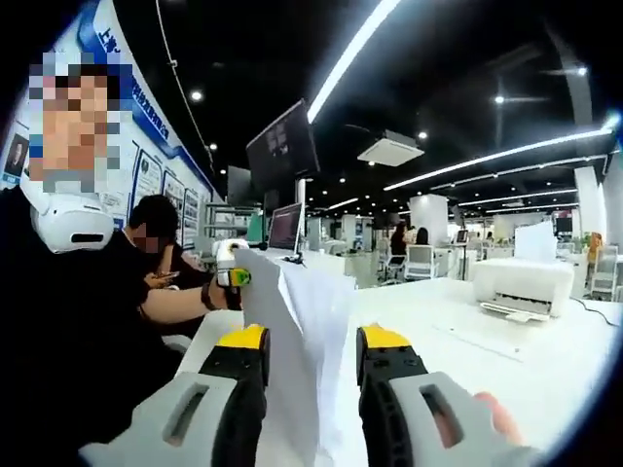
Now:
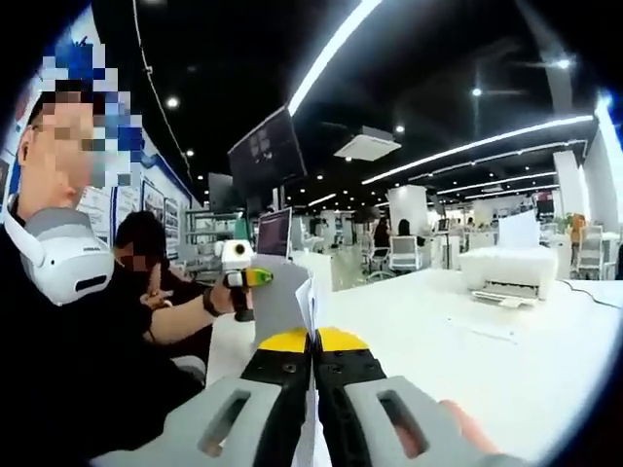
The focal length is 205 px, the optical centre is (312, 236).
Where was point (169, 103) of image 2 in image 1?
[193, 96]
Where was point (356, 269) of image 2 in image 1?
[372, 275]
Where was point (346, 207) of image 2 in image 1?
[367, 213]
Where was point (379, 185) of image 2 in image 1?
[401, 192]
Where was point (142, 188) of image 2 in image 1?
[163, 177]
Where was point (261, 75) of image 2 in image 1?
[285, 74]
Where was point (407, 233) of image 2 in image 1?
[425, 242]
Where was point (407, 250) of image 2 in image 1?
[423, 259]
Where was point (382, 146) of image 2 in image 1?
[404, 152]
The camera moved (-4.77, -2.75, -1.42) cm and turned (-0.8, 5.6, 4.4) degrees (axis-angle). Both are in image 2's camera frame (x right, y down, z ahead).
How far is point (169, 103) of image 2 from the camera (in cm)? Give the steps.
Same point in image 1: (193, 96)
Lens distortion: too large to triangulate
Depth: about 186.0 cm
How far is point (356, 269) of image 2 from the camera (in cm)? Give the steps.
Same point in image 1: (372, 275)
Lens distortion: small
Corrected for the turn = (372, 275) rotated by (0.8, -5.6, -4.4) degrees = (353, 267)
Shift in x = 353 - 356 = -3 px, too small to triangulate
Depth: about 511.1 cm
